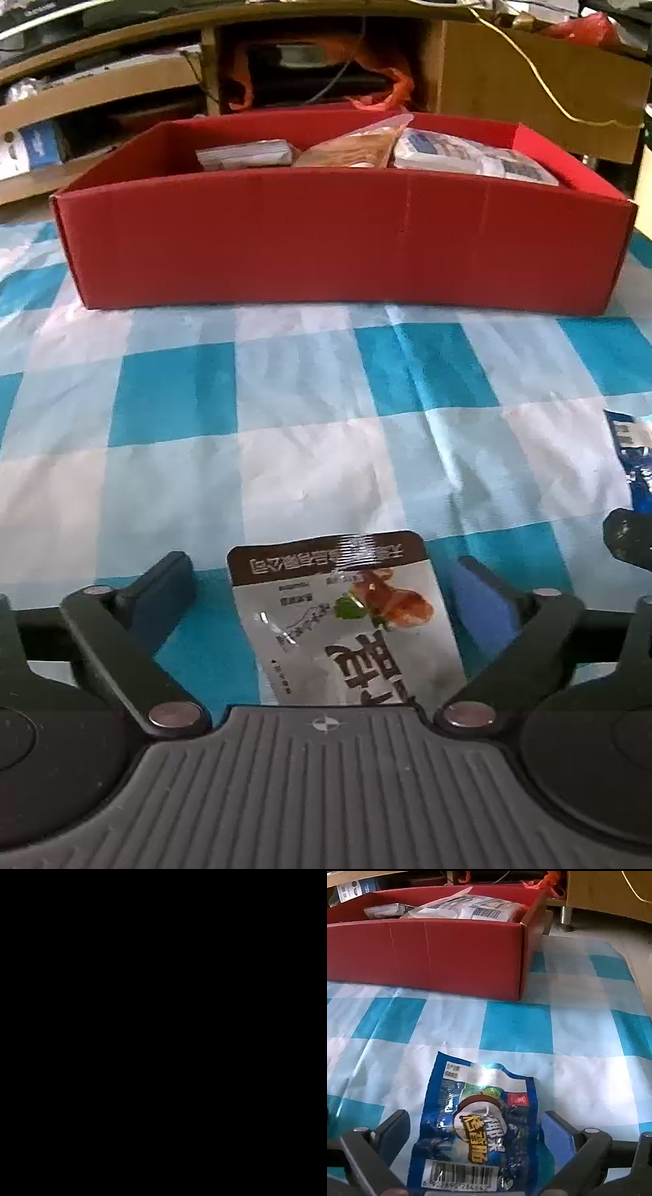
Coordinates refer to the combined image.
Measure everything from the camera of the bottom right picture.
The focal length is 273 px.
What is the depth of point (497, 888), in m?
0.308
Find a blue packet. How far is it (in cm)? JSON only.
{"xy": [477, 1127], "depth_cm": 13.1}
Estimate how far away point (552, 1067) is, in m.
0.183
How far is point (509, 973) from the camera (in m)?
0.203
